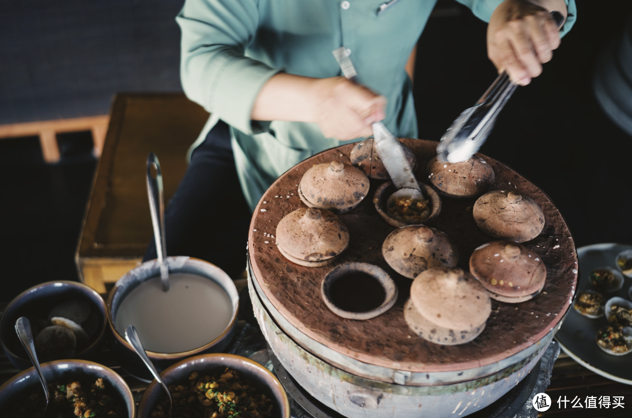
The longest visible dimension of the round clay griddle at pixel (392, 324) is 36 centimeters.
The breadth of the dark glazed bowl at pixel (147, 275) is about 18 centimeters.
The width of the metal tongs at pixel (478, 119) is 4 centimeters.
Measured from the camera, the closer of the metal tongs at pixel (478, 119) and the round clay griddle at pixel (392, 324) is the round clay griddle.
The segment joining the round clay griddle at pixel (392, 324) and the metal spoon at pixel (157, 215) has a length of 38 centimeters.
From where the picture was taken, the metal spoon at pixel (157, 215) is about 84 centimeters away.
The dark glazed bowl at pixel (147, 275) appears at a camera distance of 85 centimeters.
